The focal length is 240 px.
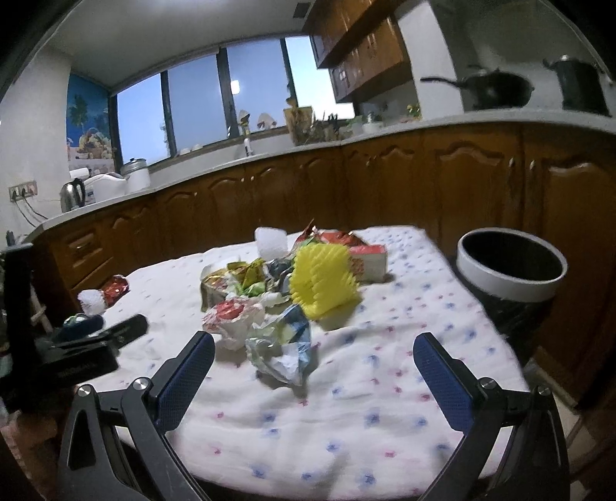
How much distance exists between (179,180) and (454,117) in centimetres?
164.1

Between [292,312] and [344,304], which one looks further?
[344,304]

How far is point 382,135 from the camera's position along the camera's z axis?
1.026m

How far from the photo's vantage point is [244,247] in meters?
0.596

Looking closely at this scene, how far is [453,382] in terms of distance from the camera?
6.6cm

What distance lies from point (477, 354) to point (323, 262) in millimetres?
191

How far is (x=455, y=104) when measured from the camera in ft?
2.559

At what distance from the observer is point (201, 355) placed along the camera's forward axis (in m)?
0.090

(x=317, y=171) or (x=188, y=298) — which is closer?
(x=188, y=298)

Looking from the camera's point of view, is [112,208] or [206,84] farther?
[206,84]

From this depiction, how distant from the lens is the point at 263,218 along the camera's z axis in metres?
1.640

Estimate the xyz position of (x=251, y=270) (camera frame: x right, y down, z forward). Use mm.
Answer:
(-97, 8, 364)

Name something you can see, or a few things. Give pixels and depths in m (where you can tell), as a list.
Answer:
- yellow foam net [322, 280]
- crumpled blue-green paper [283, 347]: 0.201 m
- red-and-white crumpled wrapper [231, 317]: 0.242 m
- white-rimmed black bin [511, 266]: 0.331 m
- red carton [368, 257]: 0.314 m
- kettle [73, 195]

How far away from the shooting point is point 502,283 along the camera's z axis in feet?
0.712

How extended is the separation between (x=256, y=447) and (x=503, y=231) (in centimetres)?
48.5

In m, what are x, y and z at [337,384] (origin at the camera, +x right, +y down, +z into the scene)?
(0.021, 0.102, 0.185)

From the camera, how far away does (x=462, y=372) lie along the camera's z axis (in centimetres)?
6.8

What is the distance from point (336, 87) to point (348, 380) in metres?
2.447
